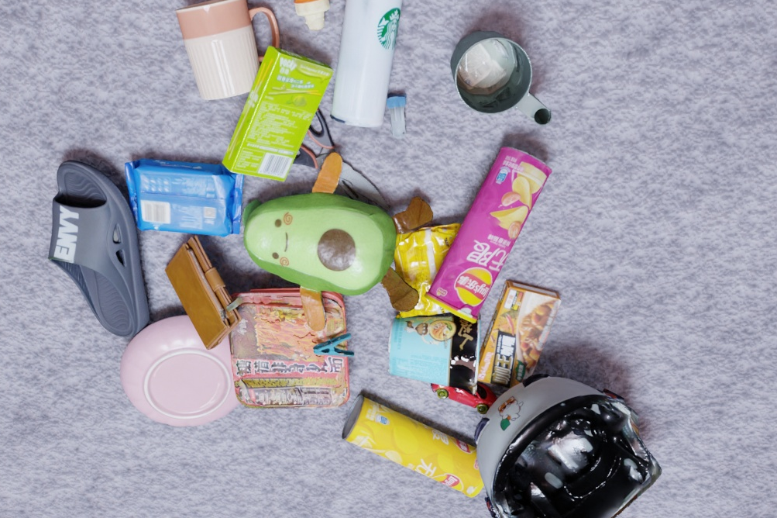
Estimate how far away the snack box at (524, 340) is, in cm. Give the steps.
Opposite edges: (533, 285), (497, 384)
Physical size across the line of sight ≈ 14.6 cm
Apparent size = √((533 − 497)² + (384 − 285)²) = 105 px
Focal length ≈ 710 px
Depth = focal length × physical size ÷ apparent size = 710 × 14.6 ÷ 105 = 98.7 cm
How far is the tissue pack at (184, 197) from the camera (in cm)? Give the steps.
Opposite edges: (127, 188), (242, 197)
Physical size across the line of sight ≈ 15.2 cm
Apparent size = √((242 − 127)² + (197 − 188)²) = 115 px
Depth = focal length × physical size ÷ apparent size = 710 × 15.2 ÷ 115 = 93.8 cm
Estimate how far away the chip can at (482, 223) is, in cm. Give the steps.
Opposite edges: (530, 154), (450, 311)
Physical size across the line of sight ≈ 21.7 cm
Apparent size = √((530 − 450)² + (311 − 154)²) = 176 px
Depth = focal length × physical size ÷ apparent size = 710 × 21.7 ÷ 176 = 87.5 cm
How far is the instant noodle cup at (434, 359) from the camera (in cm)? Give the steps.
Opposite edges: (389, 354), (478, 354)
Physical size across the line of sight ≈ 12.1 cm
Apparent size = 478 − 389 = 89 px
Depth = focal length × physical size ÷ apparent size = 710 × 12.1 ÷ 89 = 96.5 cm
